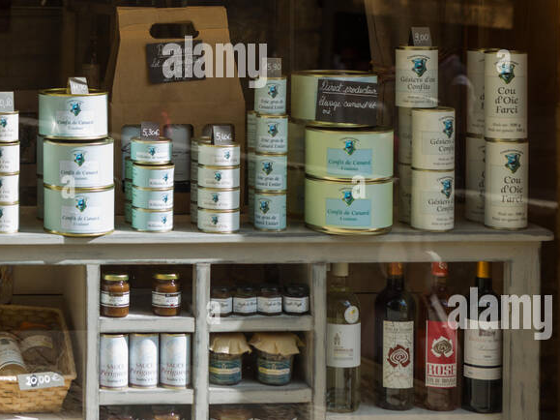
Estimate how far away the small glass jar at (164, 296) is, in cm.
341.8
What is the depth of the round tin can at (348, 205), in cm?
341.0
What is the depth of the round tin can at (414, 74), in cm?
352.0
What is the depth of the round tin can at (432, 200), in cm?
346.9
